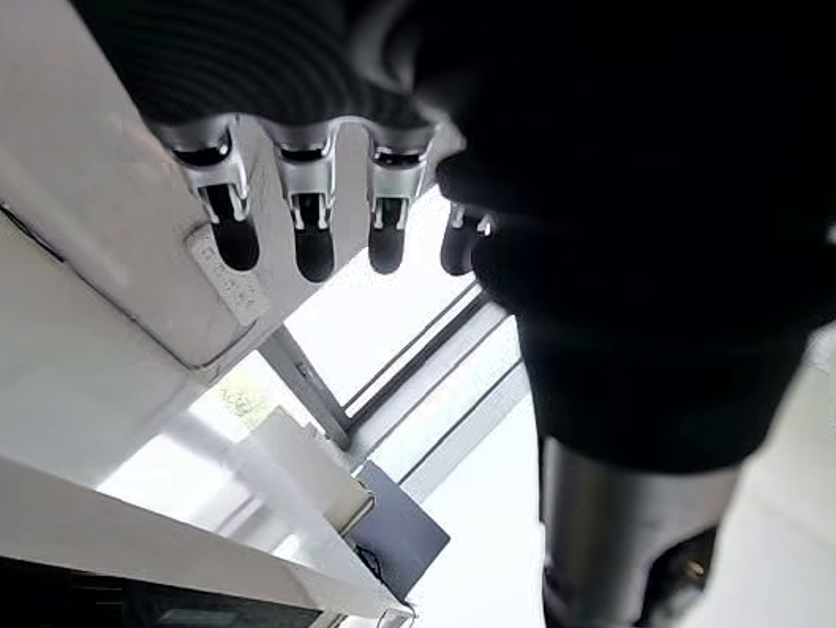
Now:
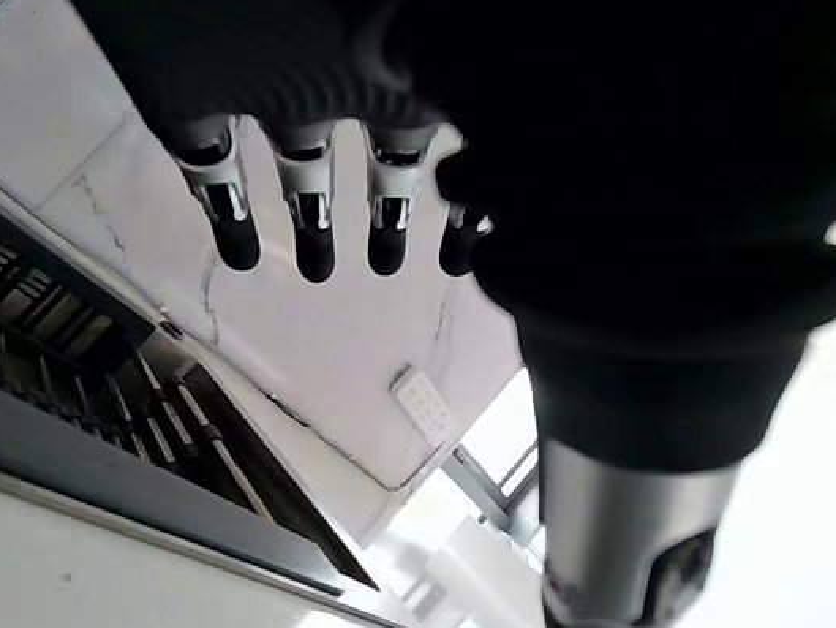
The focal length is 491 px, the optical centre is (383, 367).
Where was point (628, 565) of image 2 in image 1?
on the gripper
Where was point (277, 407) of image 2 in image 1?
[11, 222]
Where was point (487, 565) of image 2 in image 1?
[288, 453]
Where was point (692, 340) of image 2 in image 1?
on the gripper
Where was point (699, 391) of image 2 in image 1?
on the gripper
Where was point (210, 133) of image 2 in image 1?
on the gripper
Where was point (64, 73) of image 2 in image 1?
out of view
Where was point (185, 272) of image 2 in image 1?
out of view
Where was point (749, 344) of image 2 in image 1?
on the gripper
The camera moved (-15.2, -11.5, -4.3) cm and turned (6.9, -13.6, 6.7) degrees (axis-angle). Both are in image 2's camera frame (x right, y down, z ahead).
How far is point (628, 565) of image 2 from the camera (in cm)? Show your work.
Same point in image 1: it moves with the camera, so can't triangulate
Depth ≈ 7.4 cm
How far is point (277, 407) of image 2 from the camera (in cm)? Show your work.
Same point in image 1: (11, 222)
Lens distortion: small
Without the rotation = (11, 222) rotated by (-6.9, 13.6, -6.7) degrees = (166, 330)
Disparity in x = 166 - 277 = -111 px
Pixels from centre = 166 - 383 = -217 px
Depth = (focal length × move right - pixels from centre × move ahead) / disparity = (491 × (-15.2) - (-217) × (-4.3)) / (-111) = (-7463.2 - 933.1) / (-111) = -8396.3 / (-111) = 75.6 cm
